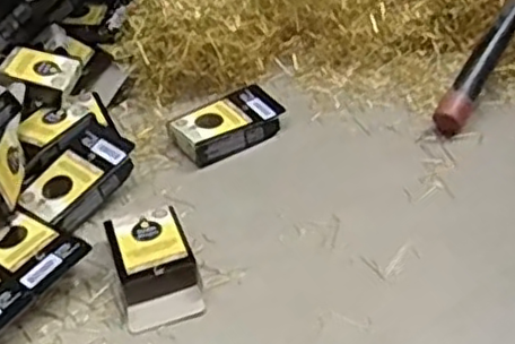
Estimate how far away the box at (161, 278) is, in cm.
54.7
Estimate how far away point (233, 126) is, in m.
0.67
